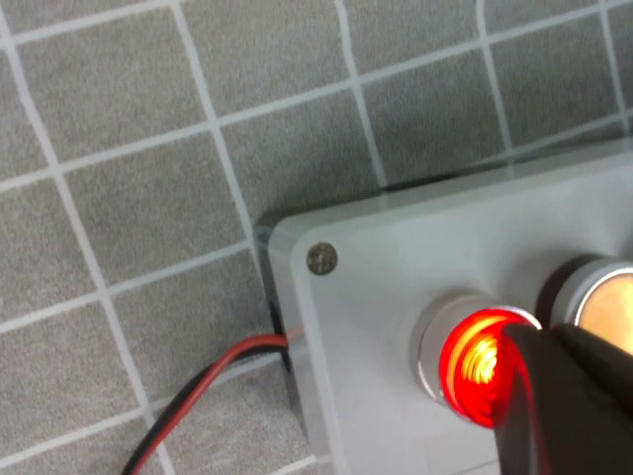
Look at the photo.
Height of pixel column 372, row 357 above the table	6.4 cm
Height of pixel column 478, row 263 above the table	6.4 cm
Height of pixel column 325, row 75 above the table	0.0 cm
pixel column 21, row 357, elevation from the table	0.0 cm
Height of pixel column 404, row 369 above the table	6.4 cm
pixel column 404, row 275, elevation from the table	6.6 cm
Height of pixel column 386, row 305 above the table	6.4 cm
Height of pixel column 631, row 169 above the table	6.3 cm
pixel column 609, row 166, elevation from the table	6.2 cm
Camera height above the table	18.6 cm
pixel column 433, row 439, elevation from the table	6.4 cm
